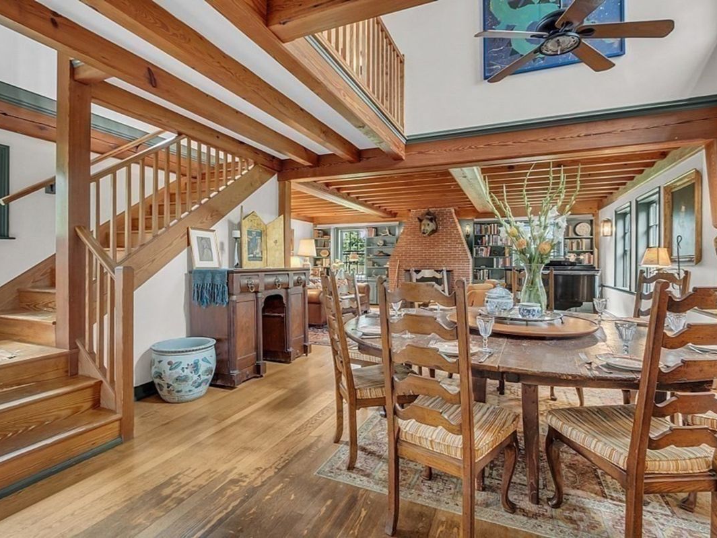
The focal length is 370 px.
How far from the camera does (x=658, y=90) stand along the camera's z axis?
320 cm

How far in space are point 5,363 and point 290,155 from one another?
9.53 ft

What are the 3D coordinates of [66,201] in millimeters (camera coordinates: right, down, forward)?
(-1941, -448, 2474)

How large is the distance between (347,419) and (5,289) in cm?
300

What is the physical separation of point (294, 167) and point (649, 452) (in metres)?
4.23

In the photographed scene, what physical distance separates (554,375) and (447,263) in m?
7.25

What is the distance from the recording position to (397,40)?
4.19m

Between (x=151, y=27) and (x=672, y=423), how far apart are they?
3.42 m

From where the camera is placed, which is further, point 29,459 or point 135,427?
point 135,427

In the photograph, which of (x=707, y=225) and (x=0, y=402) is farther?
(x=707, y=225)

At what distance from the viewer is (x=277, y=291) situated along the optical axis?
4.01m

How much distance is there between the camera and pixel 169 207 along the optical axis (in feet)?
11.8

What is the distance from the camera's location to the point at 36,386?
88.8 inches

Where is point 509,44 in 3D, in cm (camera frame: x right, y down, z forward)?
(151, -224, 372)

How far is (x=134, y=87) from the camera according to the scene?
2765 mm

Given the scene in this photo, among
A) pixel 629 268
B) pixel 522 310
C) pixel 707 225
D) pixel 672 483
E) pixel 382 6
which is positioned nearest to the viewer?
pixel 672 483

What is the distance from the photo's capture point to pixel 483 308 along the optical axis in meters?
3.01

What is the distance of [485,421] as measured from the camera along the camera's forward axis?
161 cm

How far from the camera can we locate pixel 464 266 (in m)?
8.51

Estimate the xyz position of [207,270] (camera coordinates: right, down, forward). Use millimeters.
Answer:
(-1378, 12, 3403)

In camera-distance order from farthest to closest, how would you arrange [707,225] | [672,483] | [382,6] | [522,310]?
[707,225] > [522,310] > [382,6] > [672,483]

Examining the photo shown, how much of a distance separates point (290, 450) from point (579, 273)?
630 centimetres

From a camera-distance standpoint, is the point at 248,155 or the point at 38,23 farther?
the point at 248,155
